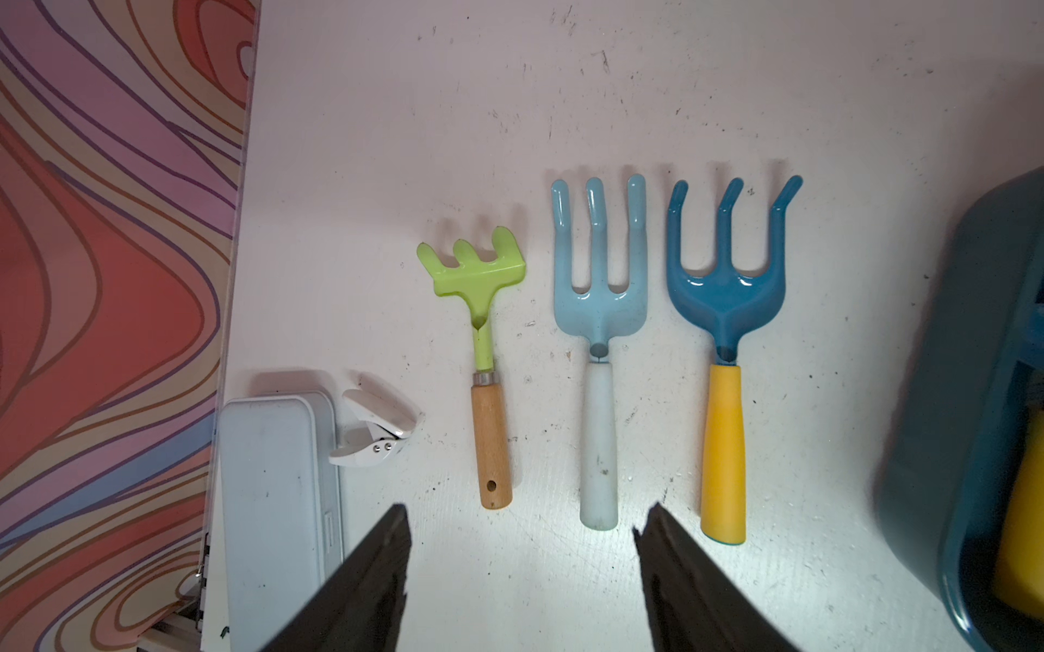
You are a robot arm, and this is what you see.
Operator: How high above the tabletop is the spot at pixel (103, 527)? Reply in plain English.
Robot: Its height is 3.1 centimeters.
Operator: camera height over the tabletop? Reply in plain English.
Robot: It's 26.5 centimeters up.
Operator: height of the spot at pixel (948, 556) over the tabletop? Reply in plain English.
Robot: Its height is 6.6 centimeters.
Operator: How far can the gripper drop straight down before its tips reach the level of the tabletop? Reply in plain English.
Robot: I'd estimate 17.1 centimeters.
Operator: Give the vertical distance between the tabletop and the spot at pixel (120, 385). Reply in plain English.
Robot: It's 3.1 centimeters up.
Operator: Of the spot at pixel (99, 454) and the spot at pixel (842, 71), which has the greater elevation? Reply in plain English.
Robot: The spot at pixel (99, 454) is higher.
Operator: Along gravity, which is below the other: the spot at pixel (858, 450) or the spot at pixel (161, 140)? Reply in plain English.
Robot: The spot at pixel (858, 450) is lower.
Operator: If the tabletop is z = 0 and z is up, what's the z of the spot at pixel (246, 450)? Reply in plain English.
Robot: Its height is 3.1 centimeters.
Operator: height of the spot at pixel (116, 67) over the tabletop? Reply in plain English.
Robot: Its height is 5.5 centimeters.
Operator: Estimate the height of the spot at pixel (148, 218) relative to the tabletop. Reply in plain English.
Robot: It's 2.4 centimeters up.
